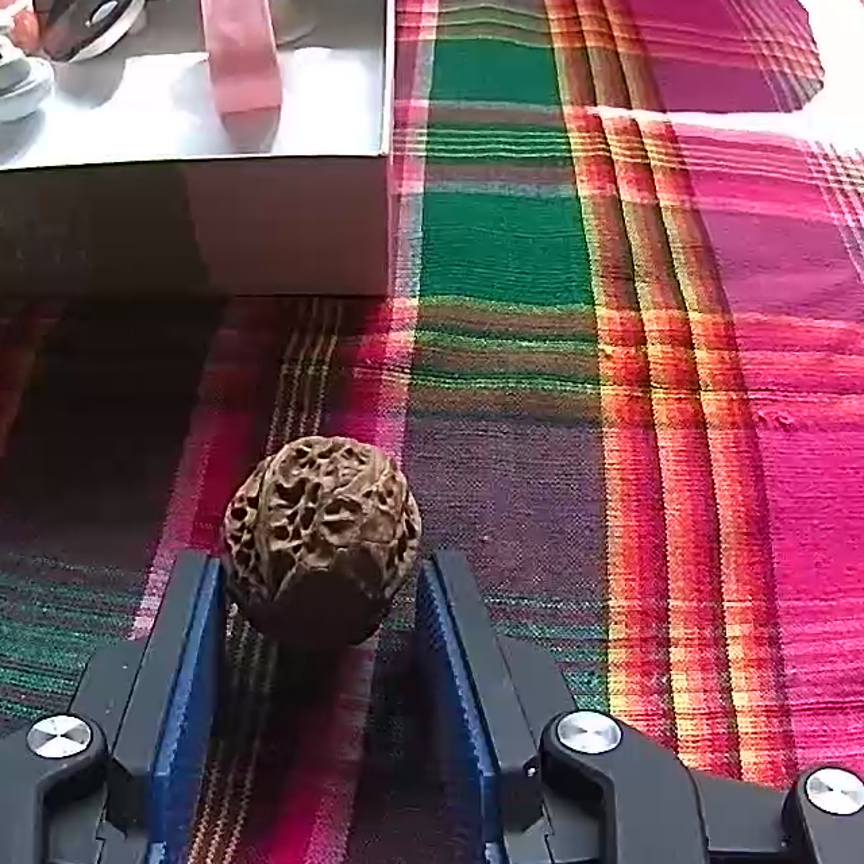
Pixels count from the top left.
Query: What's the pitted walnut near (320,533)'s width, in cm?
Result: about 2.8 cm
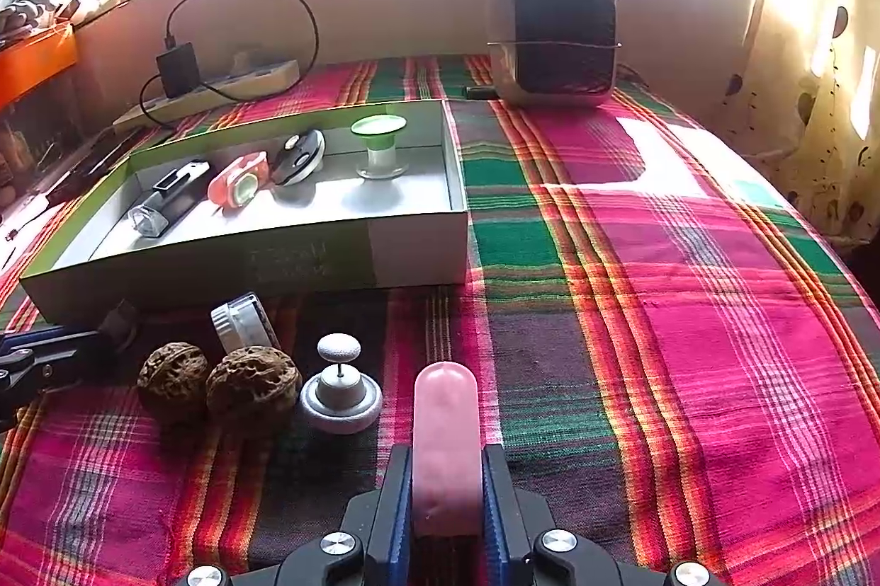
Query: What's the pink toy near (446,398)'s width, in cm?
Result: about 1.8 cm
